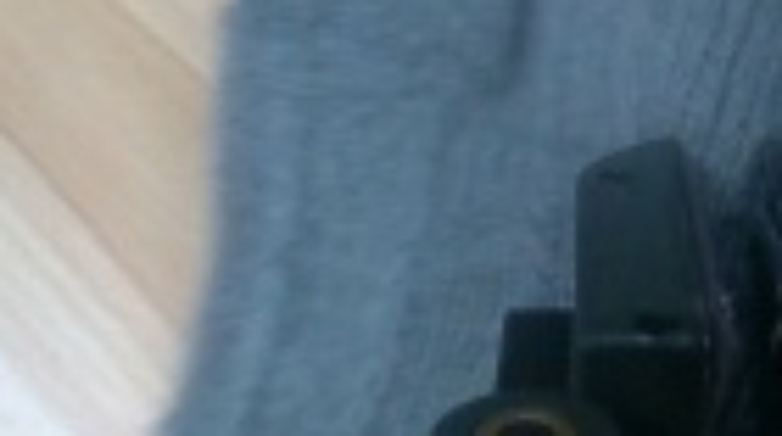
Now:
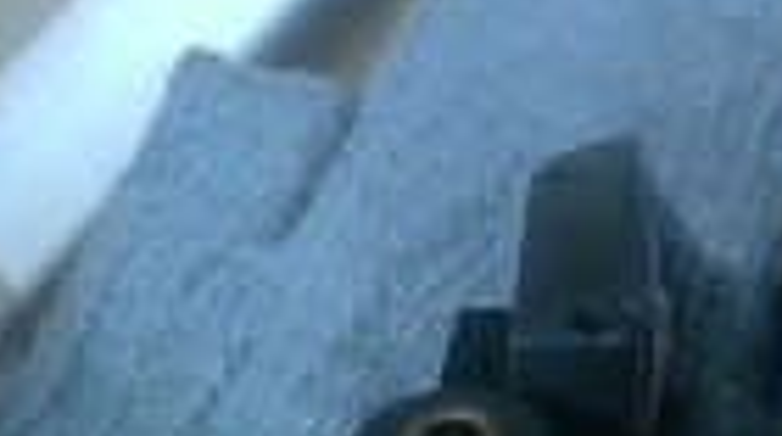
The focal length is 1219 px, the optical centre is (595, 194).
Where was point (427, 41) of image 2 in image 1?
moved
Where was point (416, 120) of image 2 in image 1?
moved
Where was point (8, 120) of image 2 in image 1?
out of view
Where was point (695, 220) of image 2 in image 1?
moved
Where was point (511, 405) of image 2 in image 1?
on the gripper
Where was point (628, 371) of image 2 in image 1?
on the gripper
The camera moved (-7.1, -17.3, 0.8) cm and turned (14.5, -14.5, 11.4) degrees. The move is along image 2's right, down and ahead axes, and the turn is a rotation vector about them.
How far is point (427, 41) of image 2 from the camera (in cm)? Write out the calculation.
In image 1: it moved, so can't triangulate
Depth ≈ 15.4 cm
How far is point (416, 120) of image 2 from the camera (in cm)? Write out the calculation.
In image 1: it moved, so can't triangulate
Depth ≈ 14.6 cm
